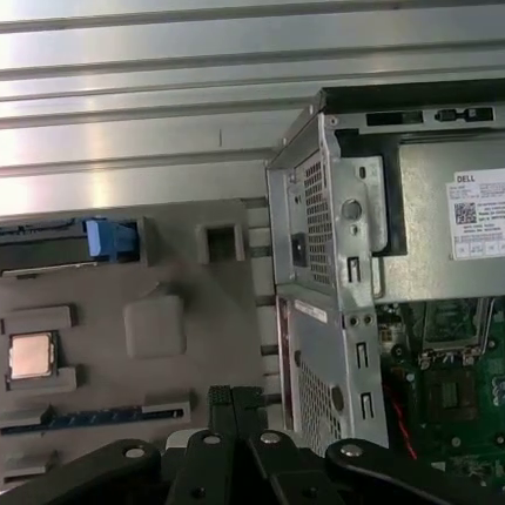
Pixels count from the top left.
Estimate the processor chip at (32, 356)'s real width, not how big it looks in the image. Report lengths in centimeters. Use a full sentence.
A gripper closing on the processor chip at (32, 356) needs an opening of about 3.4cm.
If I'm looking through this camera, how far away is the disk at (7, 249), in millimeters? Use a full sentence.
From the lens, the disk at (7, 249) is about 221mm away.
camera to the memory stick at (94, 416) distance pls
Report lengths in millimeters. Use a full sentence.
The camera sees the memory stick at (94, 416) at a depth of 352mm.
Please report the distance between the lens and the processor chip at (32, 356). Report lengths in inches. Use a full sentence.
From the viewpoint of this photo, the processor chip at (32, 356) is 14.0in away.
